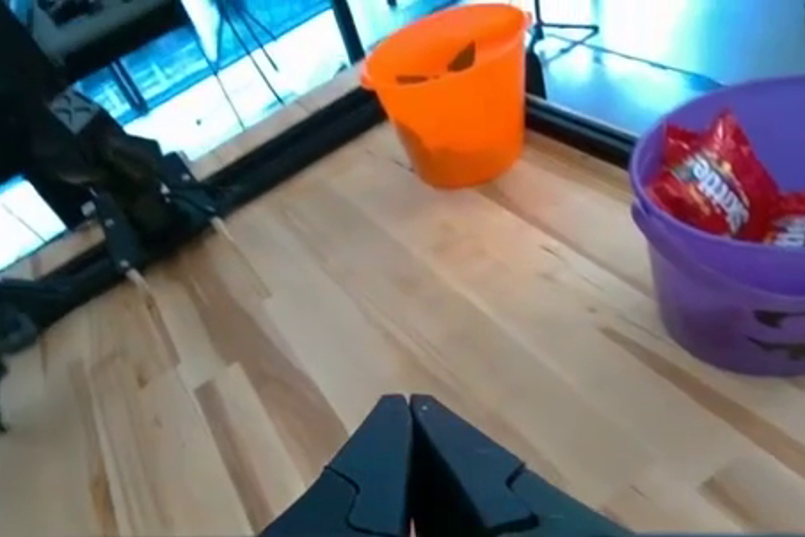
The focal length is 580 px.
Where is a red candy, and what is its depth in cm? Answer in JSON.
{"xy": [713, 187], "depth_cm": 32.1}
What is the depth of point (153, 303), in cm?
58.8
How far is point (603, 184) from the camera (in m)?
0.488
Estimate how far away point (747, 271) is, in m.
0.267
